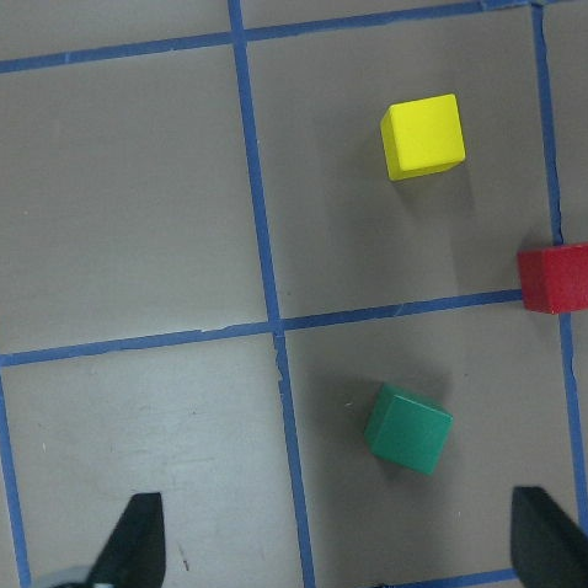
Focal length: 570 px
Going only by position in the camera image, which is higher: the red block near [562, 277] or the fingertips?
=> the red block near [562, 277]
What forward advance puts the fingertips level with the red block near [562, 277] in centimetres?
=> about 27.2 centimeters
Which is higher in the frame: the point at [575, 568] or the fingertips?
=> the fingertips
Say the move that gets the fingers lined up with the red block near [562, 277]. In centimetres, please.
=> right 18.9 centimeters, then up 4.2 centimeters
